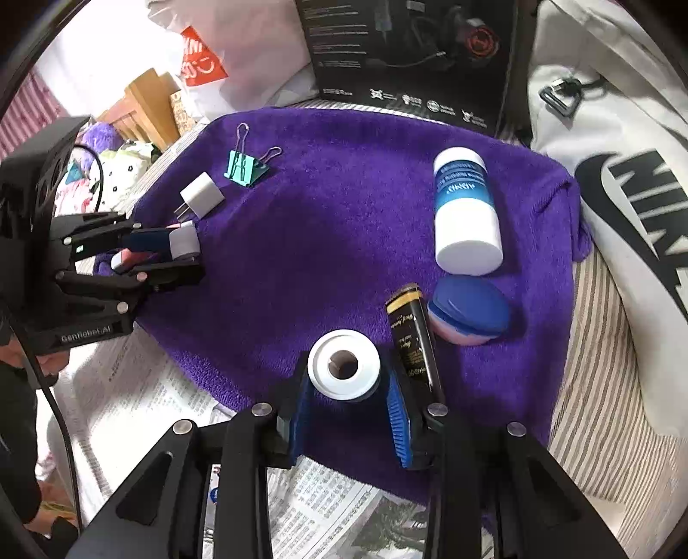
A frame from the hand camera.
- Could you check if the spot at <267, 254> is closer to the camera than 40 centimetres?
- yes
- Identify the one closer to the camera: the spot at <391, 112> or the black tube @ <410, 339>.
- the black tube @ <410, 339>
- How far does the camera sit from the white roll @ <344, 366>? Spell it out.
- eleven centimetres
